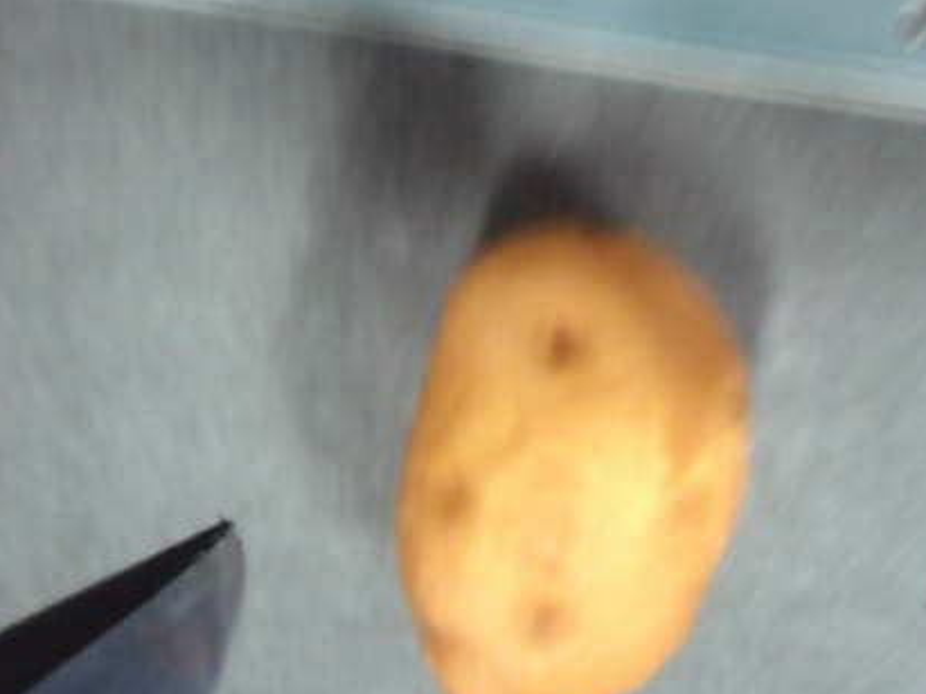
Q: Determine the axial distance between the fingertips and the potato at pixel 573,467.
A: 3.0 centimetres
